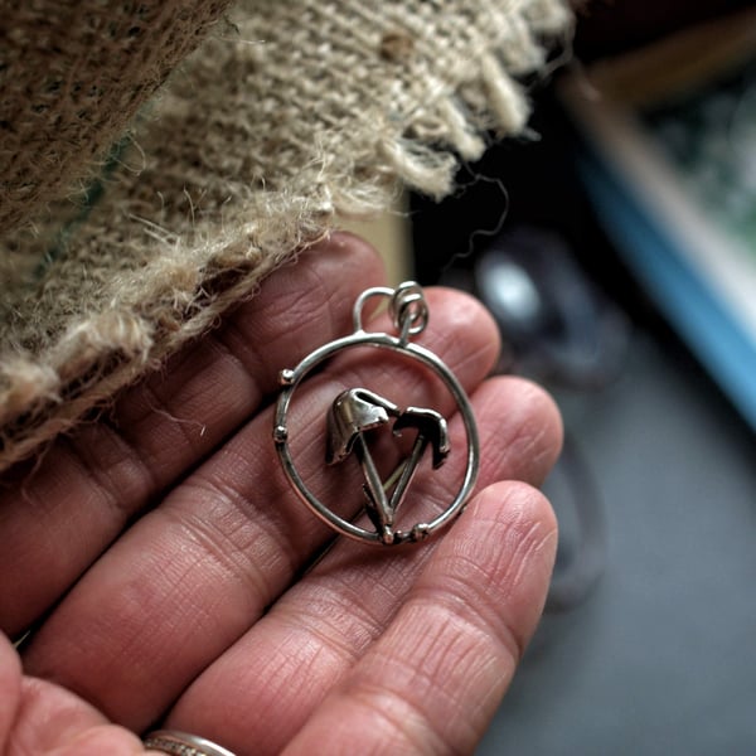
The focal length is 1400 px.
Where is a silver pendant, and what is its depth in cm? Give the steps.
Pixel: (379, 415)
Edge pixels: (379, 289), (382, 543)
Size in pixels = √((382 - 379)² + (543 - 289)²) = 254 px
Physical size ≈ 4.1 cm
Distance from the camera = focal length × physical size / size in pixels = 1400 × 4.1 / 254 = 22.6 cm
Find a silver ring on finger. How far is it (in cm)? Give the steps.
Pixel: (183, 744)
Edge pixels: (144, 738), (233, 754)
Size in pixels = √((233 - 144)² + (754 - 738)²) = 90 px
Physical size ≈ 1.3 cm
Distance from the camera = focal length × physical size / size in pixels = 1400 × 1.3 / 90 = 20.2 cm
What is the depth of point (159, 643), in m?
0.212
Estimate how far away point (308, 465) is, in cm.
23.0
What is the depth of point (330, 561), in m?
0.226
